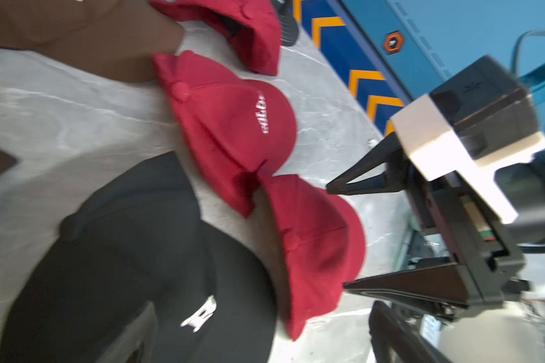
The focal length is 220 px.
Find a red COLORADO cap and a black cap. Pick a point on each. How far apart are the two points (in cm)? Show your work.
Red COLORADO cap: pixel (242, 15), depth ≈ 28.3 cm
Black cap: pixel (137, 258), depth ≈ 14.3 cm
Difference across the image ≈ 25.5 cm
Depth difference = 28.3 - 14.3 = 14.0 cm
Total distance = √(difference across the image² + depth difference²) = √(25.5² + 14.0²) = 29.1 cm
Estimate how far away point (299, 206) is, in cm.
22.8
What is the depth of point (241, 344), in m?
0.239
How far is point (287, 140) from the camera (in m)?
0.363
